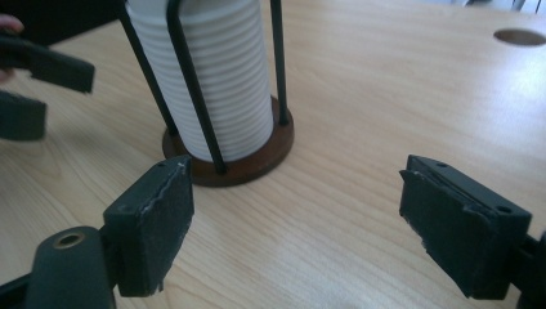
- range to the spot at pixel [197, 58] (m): 0.15
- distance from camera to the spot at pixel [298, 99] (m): 0.27
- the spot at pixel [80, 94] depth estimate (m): 0.31
